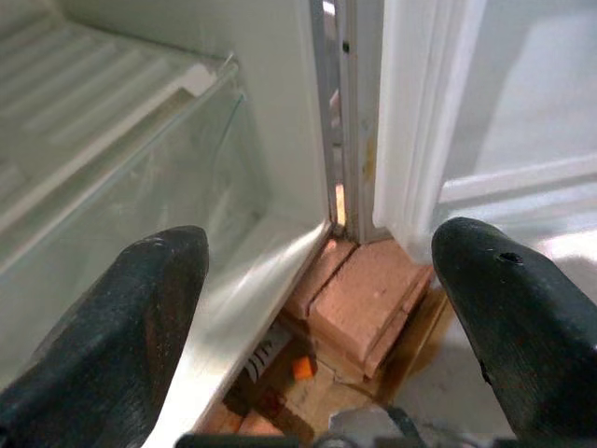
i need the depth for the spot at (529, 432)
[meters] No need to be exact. 0.07 m
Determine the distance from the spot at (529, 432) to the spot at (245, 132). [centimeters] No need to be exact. 41 cm
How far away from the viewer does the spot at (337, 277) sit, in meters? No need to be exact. 0.55 m
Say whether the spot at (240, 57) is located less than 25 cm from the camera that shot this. No
